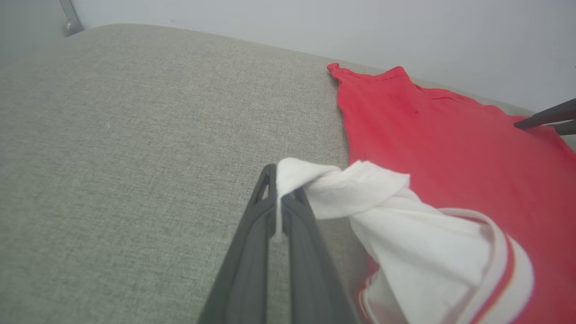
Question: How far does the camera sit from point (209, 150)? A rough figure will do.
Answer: Roughly 17 cm from the viewpoint.

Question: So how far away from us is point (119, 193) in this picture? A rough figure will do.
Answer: Somewhere near 14 cm.

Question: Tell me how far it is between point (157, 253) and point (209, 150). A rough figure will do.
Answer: Approximately 8 cm.

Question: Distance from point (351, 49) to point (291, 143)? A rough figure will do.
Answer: ~44 cm

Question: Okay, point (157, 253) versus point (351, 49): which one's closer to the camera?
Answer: Point (157, 253) is in front.

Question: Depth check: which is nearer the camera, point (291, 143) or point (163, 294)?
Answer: Going with point (163, 294).

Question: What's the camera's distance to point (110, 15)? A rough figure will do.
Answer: The depth is 54 cm.

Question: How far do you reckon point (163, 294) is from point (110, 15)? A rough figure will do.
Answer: Roughly 72 cm.

